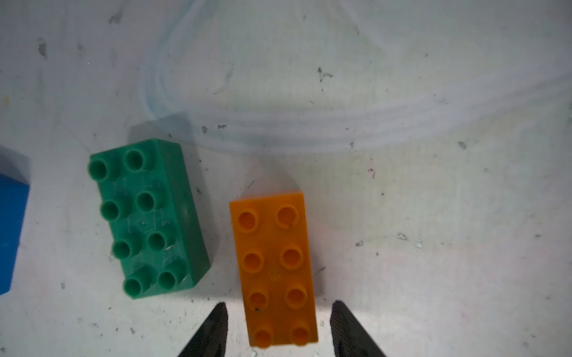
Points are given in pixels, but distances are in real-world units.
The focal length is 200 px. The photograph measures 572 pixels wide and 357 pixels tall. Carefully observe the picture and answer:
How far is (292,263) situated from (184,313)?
0.075 metres

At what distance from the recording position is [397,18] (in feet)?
0.298

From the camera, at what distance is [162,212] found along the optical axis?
0.088 m

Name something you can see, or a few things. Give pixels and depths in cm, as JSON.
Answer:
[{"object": "orange brick", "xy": [273, 266], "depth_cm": 8.6}, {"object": "dark green brick", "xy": [148, 216], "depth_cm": 8.9}]

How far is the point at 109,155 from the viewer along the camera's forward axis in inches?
3.41

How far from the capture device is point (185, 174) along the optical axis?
0.103 m

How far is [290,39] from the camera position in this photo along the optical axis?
0.311 feet

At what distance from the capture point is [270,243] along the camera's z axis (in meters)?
0.086

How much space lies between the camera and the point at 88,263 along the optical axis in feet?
0.380

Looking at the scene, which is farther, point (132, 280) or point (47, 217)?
point (47, 217)

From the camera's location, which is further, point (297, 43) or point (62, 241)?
point (62, 241)

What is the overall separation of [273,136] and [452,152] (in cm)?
8.5

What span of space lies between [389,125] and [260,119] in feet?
0.204

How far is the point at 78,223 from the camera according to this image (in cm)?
11.4

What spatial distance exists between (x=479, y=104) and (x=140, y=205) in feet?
0.516

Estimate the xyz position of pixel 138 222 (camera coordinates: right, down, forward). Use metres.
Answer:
(-0.063, 0.013, 0.090)

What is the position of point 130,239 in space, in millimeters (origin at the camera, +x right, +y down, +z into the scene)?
(-66, 20, 89)
